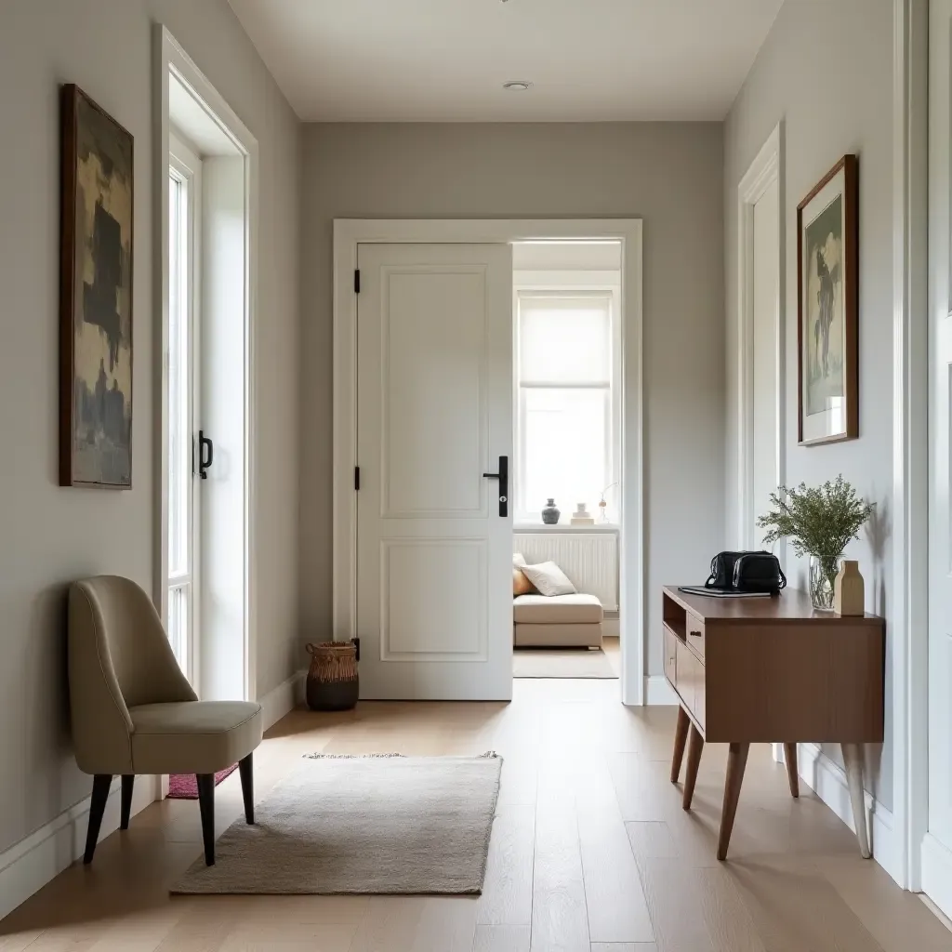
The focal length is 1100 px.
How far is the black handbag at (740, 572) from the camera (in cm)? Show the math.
Edge pixels: (706, 581), (786, 585)
Actual size: about 26.1 cm
Size in the image = sqrt((786 - 706)^2 + (585 - 581)^2) = 80 px
Distance = focal length * actual size / size in the image = 1100 * 26.1 / 80 = 358.9 cm
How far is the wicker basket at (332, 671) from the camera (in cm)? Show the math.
Edge pixels: (332, 641), (332, 711)
Actual size: about 32.0 cm
Size in the image = 711 - 641 = 70 px
Distance = focal length * actual size / size in the image = 1100 * 32.0 / 70 = 502.9 cm
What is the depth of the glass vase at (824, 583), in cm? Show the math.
Edge pixels: (825, 556), (821, 610)
Actual size: about 15.8 cm
Size in the image = sqrt((825 - 821)^2 + (610 - 556)^2) = 54 px
Distance = focal length * actual size / size in the image = 1100 * 15.8 / 54 = 321.9 cm
